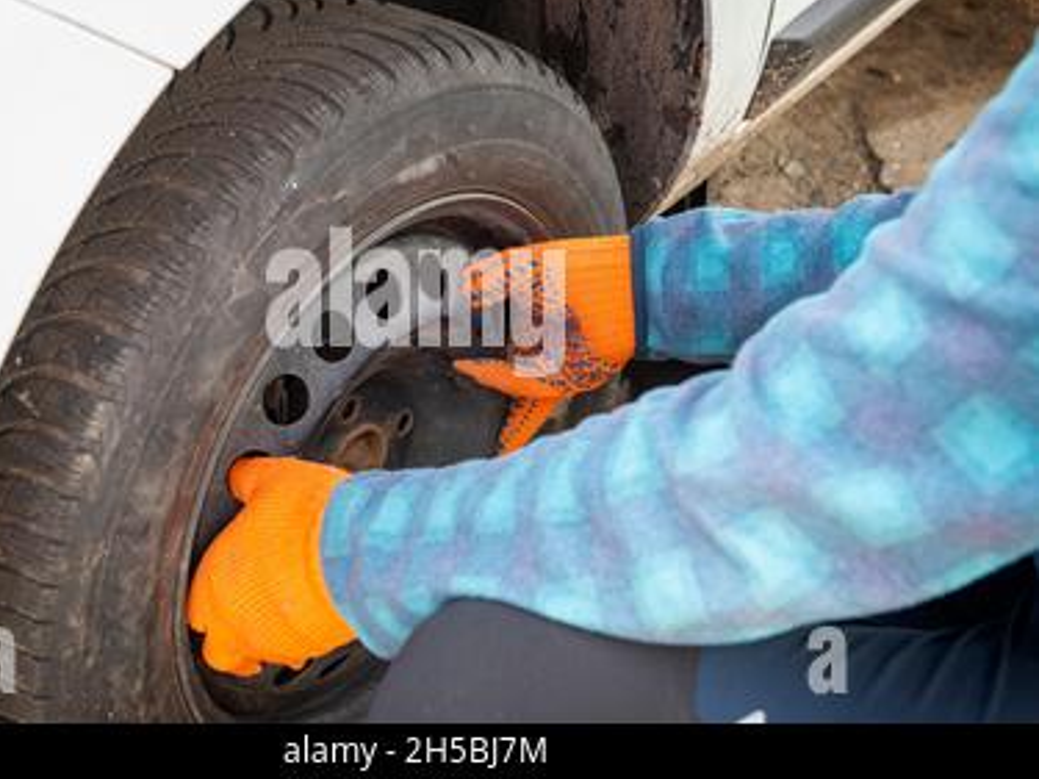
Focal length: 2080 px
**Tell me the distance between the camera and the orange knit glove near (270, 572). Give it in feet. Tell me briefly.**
It's roughly 4.3 ft from the lens.

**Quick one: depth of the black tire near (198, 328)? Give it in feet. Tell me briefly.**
Approximately 4.1 ft.

